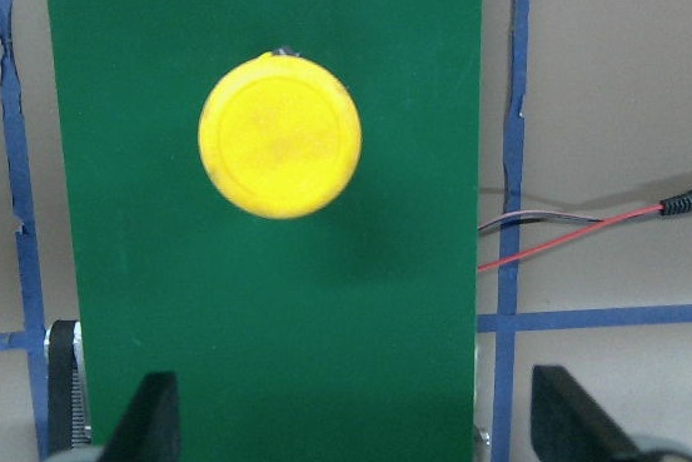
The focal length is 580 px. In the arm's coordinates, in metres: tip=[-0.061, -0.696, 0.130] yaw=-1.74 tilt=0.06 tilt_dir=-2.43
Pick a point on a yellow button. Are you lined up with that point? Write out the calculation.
Yellow button: at (282, 152)
Going straight down, the gripper lands at: (333, 311)
Gap right in the image ≈ -0.017 m
Gap up in the image ≈ 0.065 m
Image right, in the arm's axes = (cos(yaw), sin(yaw)) = (cos(-1.74), sin(-1.74)) = (-0.168, -0.986)
Image up, in the arm's axes = (-sin(yaw), cos(yaw)) = (0.986, -0.168)
Move = gap right × image right + gap up × image up = -0.017 × (-0.168, -0.986) + 0.065 × (0.986, -0.168) = (0.067, 0.006) m
Goal = tip + move = (-0.061, -0.696) + (0.067, 0.006) = (0.006, -0.690) m
Distance to move = √(0.067² + 0.006²) = 0.067 m
Lined up (within 0.02 m)? 0.067 ≥ 0.02, so no
